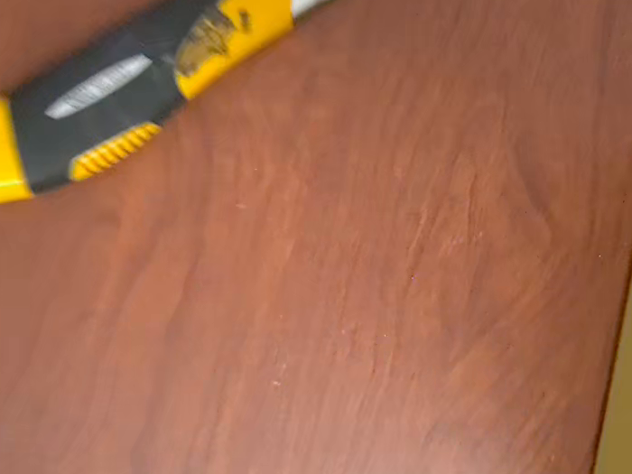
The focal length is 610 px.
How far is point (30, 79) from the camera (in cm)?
23.2
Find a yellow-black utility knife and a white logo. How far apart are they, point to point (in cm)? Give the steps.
Yellow-black utility knife: at (48, 135), depth ≈ 21.3 cm
White logo: at (120, 71), depth ≈ 21.5 cm
Difference across the image ≈ 3.3 cm
Depth difference = 21.5 - 21.3 = 0.2 cm
Distance = √(difference across the image² + depth difference²) = √(3.3² + 0.2²) = 3.3 cm
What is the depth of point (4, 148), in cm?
21.2
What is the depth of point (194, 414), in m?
0.247
